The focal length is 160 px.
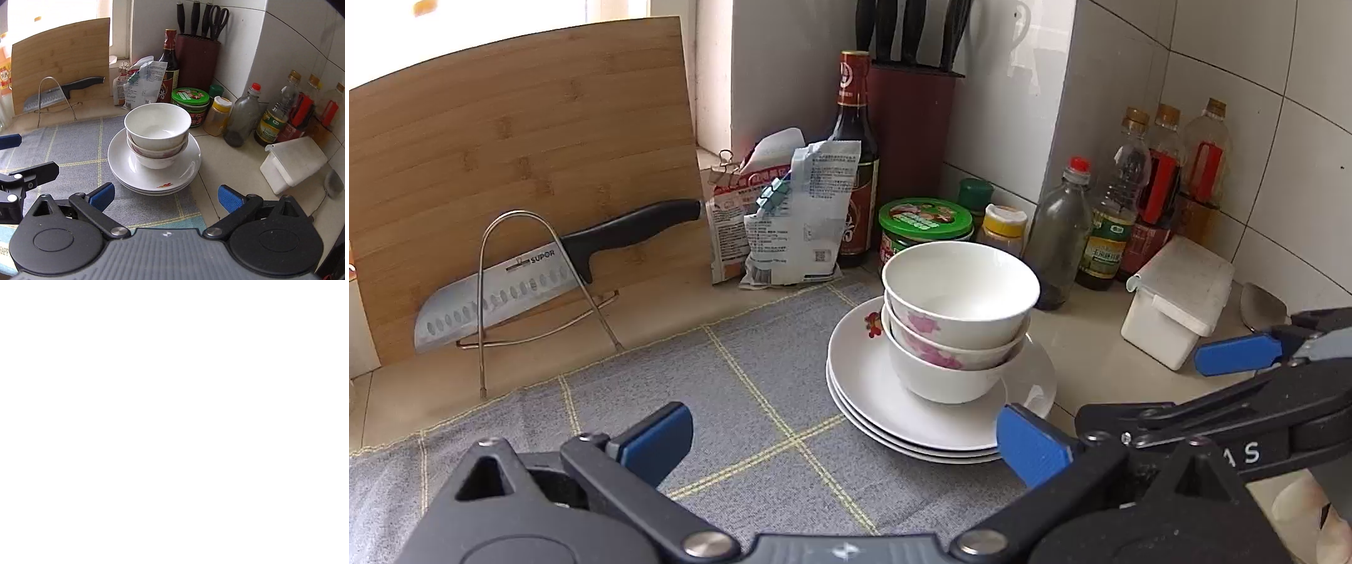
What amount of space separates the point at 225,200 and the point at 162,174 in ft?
0.644

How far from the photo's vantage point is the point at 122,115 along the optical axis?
1.473ft

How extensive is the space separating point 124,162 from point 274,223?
0.945 ft

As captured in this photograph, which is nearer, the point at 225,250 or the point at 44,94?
the point at 225,250

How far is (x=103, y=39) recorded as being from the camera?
1.140 feet

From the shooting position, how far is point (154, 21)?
37.7cm

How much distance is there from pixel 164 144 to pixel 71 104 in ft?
1.139

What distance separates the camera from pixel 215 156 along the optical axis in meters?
0.372

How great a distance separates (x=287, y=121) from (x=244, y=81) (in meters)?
0.167

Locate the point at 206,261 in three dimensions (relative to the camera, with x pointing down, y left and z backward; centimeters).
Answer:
(3.4, -1.2, -3.8)

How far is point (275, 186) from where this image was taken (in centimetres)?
29.5

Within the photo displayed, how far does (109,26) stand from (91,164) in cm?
37.8

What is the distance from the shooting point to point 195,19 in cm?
36.1

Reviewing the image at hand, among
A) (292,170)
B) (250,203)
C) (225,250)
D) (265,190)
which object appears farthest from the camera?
(265,190)

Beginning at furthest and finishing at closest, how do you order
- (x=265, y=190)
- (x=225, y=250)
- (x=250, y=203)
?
(x=265, y=190)
(x=250, y=203)
(x=225, y=250)

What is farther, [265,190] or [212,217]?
[265,190]

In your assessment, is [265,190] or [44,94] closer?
[265,190]

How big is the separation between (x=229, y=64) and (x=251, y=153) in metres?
0.253

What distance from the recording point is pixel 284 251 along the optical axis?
0.034 metres

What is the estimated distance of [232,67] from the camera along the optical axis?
0.366 metres

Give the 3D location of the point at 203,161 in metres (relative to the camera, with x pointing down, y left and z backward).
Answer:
(0.033, -0.085, -0.357)

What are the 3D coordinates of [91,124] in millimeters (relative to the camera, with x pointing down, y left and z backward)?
(-64, 211, -413)

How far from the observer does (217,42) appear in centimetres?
35.6
